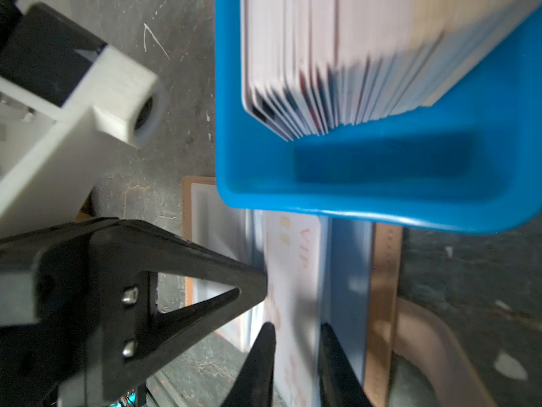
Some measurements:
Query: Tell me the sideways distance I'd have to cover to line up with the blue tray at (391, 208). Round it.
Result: right: 2 centimetres
